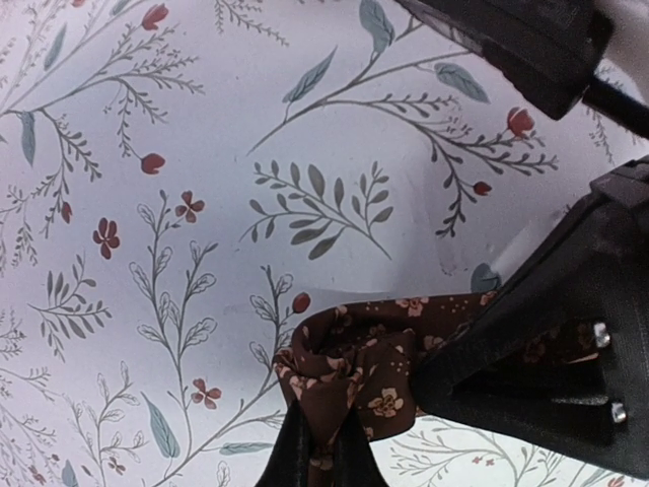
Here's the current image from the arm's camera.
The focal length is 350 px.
Input: Which sits in front relative to the camera, the surface at (450,14) or the surface at (270,13)?
Output: surface at (450,14)
Input: Guess how far the surface at (510,421) is from the lens. I need it in centimetres. A rough figure will do. Number only.
Output: 8
Input: distance camera the surface at (447,282)
I need it in centimetres. A rough figure will do. Number only.
Output: 11
Input: depth of the surface at (167,470)
I need it in centimetres. A rough figure will do. Number only.
Output: 13
Input: Find the depth of the surface at (584,107). I need it in centimetres. A rough figure will do. Number only.
Output: 10
Input: Tell me if the surface at (337,127) is nearer to the camera than 5 cm.
Output: Nope
